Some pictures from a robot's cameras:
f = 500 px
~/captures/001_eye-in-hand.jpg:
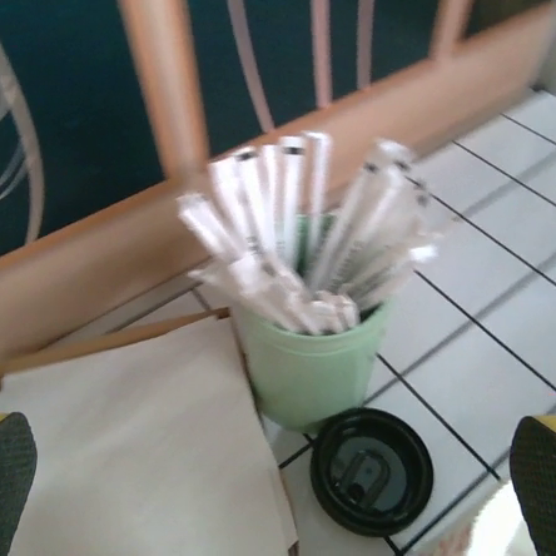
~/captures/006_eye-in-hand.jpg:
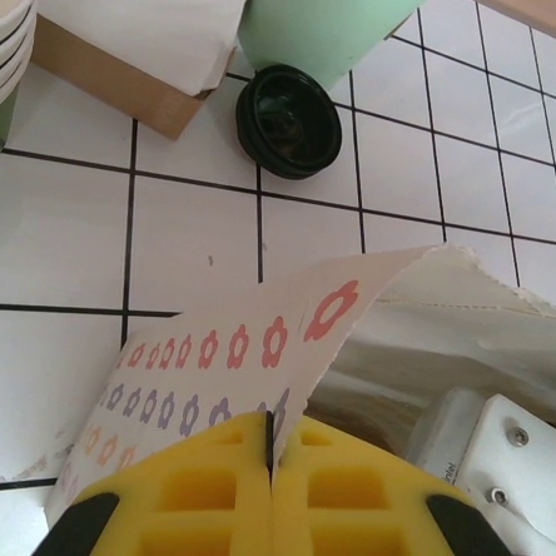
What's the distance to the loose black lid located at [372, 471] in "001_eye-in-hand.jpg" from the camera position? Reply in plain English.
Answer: Approximately 37.7 cm.
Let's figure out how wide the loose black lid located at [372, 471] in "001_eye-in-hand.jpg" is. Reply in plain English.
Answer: 9.2 cm, roughly.
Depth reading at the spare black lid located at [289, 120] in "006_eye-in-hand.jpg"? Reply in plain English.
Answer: 40.6 cm from the camera.
